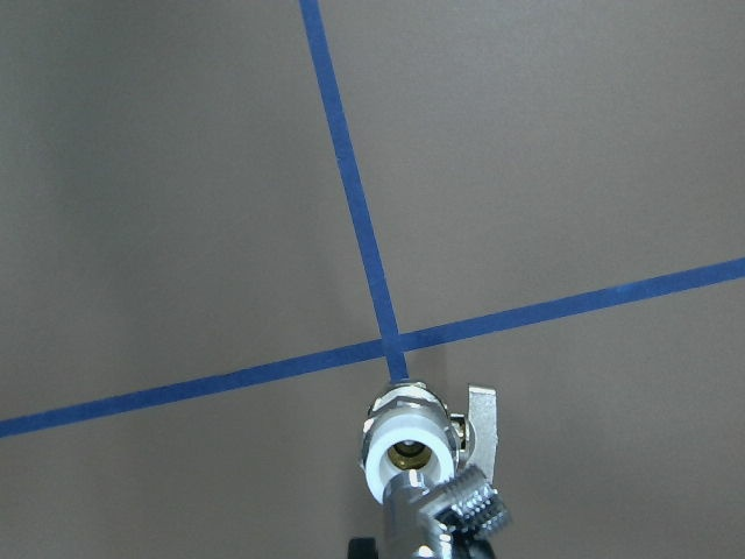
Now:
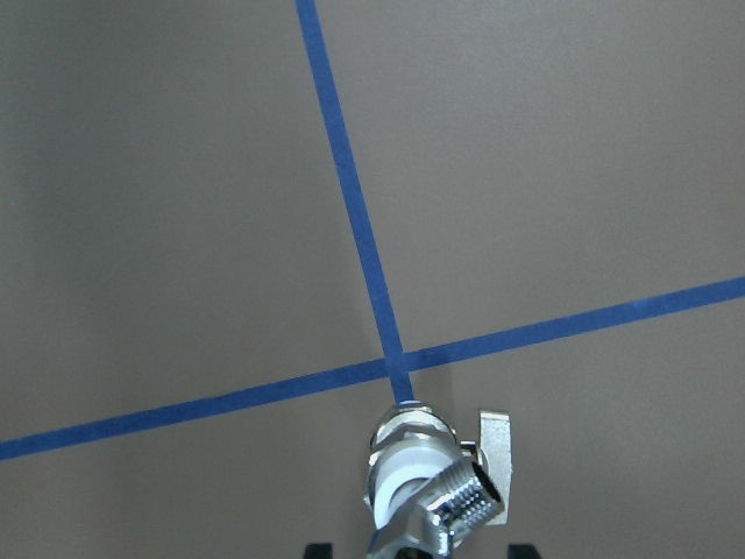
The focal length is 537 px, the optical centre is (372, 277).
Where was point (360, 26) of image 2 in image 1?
[360, 27]
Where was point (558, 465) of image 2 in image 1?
[544, 440]
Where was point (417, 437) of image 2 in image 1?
[409, 405]
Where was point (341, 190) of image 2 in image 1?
[342, 181]
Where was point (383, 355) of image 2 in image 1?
[380, 336]
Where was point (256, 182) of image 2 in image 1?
[263, 173]
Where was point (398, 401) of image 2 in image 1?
[394, 378]
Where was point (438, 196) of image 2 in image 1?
[432, 187]
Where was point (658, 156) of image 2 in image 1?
[641, 149]
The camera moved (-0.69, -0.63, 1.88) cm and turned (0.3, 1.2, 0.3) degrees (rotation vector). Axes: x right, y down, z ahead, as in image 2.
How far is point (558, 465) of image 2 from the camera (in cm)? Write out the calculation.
Same point in image 1: (544, 440)
Lens distortion: small
With the camera's turn undone = (544, 440) rotated by (-0.3, -1.2, -0.3) degrees = (533, 441)
Parallax in x = 533 - 558 = -25 px
Pixels from centre = 533 - 372 = 161 px
Depth = (focal length * move right - pixels from centre * move ahead) / parallax = (537 * (-0.69) - 161 * 1.88) / (-25) = (-370.53 - 302.68) / (-25) = -673.21 / (-25) = 26.9 cm
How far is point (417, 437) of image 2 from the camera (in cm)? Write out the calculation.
Same point in image 1: (409, 405)
Lens distortion: small
With the camera's turn undone = (409, 405) rotated by (-0.3, -1.2, -0.3) degrees = (398, 408)
Parallax in y = 408 - 437 = -29 px
Pixels from centre = 408 - 277 = 131 px
Depth = (focal length * move down - pixels from centre * move ahead) / parallax = (537 * (-0.63) - 131 * 1.88) / (-29) = (-338.31 - 246.28) / (-29) = -584.59 / (-29) = 20.2 cm
